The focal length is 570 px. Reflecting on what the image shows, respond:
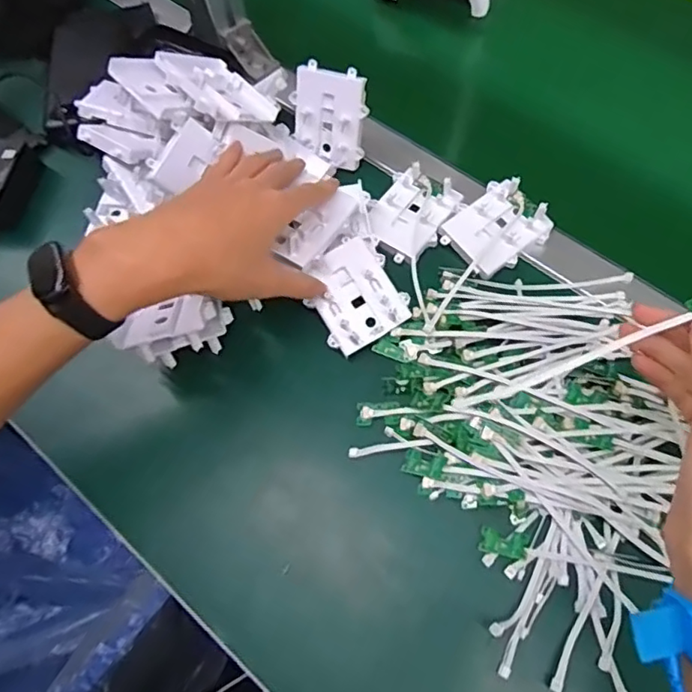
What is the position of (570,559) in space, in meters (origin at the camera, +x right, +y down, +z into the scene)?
(0.147, 0.136, 0.364)

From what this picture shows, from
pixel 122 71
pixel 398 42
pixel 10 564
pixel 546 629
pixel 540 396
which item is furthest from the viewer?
pixel 10 564

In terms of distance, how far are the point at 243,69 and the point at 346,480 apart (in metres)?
0.415

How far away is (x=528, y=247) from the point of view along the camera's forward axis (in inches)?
18.44

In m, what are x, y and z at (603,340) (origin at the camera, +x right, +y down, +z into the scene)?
(0.200, -0.005, 0.415)

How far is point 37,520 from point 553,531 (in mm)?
741

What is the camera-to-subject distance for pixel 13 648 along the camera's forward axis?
0.781 metres

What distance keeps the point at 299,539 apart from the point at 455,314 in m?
0.192

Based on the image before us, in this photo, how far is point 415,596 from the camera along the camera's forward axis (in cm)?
37.5

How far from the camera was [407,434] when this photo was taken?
1.358ft

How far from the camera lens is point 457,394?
41.1 cm

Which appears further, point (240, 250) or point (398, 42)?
point (398, 42)

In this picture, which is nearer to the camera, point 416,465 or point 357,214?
point 416,465

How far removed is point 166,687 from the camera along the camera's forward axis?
65.9cm

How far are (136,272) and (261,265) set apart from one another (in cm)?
7.7

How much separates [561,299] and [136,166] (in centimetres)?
35.5

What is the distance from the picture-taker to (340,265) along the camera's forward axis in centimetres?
45.5

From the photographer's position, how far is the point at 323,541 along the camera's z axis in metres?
0.394

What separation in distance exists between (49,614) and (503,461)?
661 millimetres

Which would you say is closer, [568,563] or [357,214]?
[568,563]

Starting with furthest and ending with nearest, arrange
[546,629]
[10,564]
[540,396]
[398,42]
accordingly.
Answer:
[10,564] > [398,42] > [540,396] > [546,629]

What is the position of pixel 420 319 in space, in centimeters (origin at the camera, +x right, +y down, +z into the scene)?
(6.2, -2.2, 44.3)

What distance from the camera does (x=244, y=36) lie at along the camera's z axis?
22.92 inches
